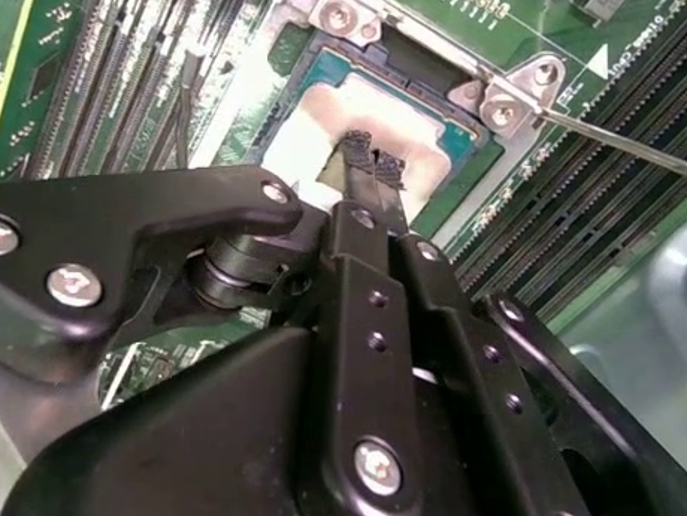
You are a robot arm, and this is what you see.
Of the spot at (342, 216) and the spot at (91, 77), the lower depth value goes to the spot at (342, 216).
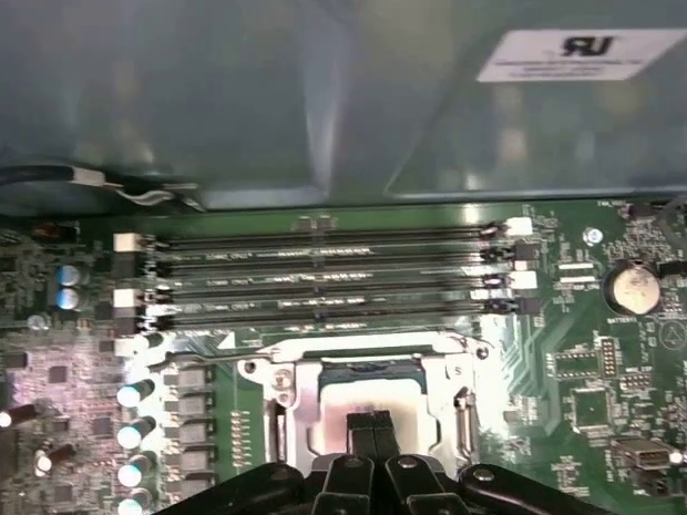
Of the spot at (196, 150) and the cpu cover at (441, 371), the lower depth value goes to the spot at (196, 150).
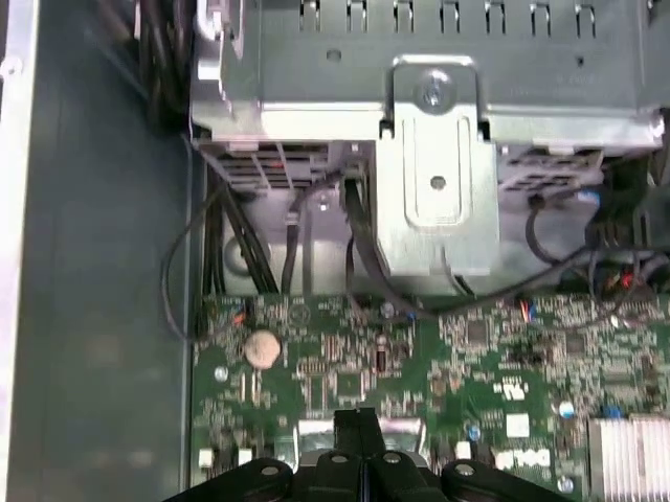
Of the coin battery at (263, 348) and the metal drive cage at (434, 157), the lower depth value goes to the metal drive cage.
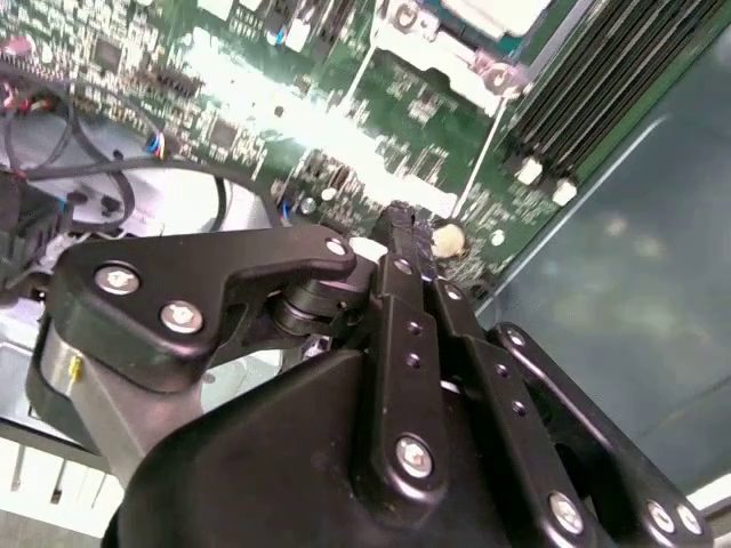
Of the spot at (655, 83) and the spot at (580, 521), the lower depth value goes to the spot at (580, 521).
